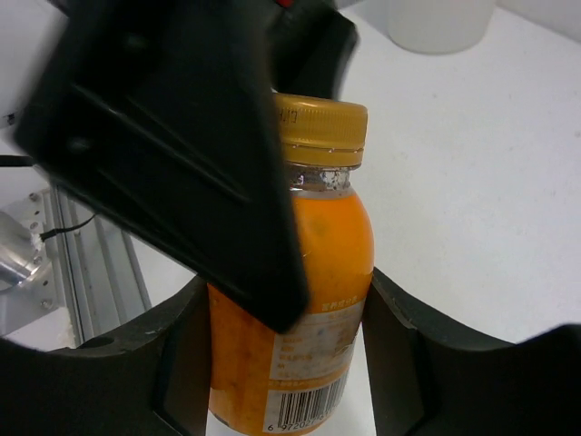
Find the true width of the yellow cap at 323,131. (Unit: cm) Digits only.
1.9
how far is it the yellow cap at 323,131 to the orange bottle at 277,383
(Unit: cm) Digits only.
8.1
